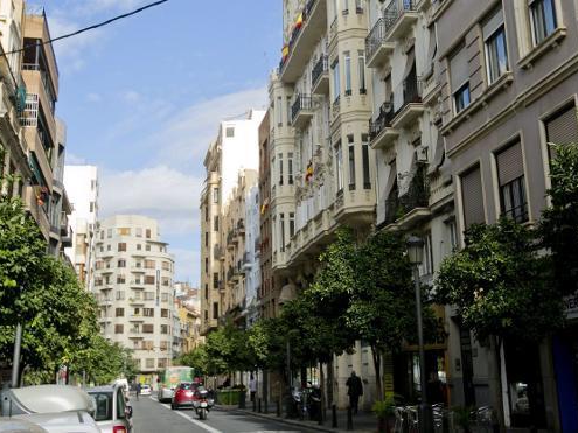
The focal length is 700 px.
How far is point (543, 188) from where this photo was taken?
1703 cm

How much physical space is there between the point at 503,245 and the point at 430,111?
12711 millimetres

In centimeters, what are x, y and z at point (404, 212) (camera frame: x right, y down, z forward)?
(444, -13, 2698)

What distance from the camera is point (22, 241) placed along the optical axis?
1470 cm

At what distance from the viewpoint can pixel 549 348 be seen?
17.3m

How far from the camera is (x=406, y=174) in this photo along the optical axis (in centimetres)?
2797

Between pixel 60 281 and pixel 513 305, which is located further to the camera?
pixel 60 281

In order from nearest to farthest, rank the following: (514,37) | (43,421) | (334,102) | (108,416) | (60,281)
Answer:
(43,421) < (108,416) < (514,37) < (60,281) < (334,102)

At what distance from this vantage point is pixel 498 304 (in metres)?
13.7

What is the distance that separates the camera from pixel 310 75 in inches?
1707

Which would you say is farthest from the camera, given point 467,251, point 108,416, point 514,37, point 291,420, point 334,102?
point 334,102

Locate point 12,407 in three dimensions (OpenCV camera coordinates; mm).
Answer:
(-3697, 2559, 9271)

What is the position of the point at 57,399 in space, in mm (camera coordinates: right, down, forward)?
(-3210, 2546, 9649)

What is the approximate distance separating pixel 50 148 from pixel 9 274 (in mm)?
35612

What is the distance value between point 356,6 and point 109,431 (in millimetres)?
27922

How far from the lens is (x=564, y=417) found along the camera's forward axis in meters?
16.8

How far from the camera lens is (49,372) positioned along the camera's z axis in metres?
26.3

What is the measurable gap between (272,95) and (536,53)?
34.4 m

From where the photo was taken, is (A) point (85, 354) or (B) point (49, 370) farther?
(A) point (85, 354)

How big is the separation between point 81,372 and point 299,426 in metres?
42.4

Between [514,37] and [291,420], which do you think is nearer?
[514,37]

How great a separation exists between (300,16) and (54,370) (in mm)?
26711

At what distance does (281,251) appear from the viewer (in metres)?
48.3
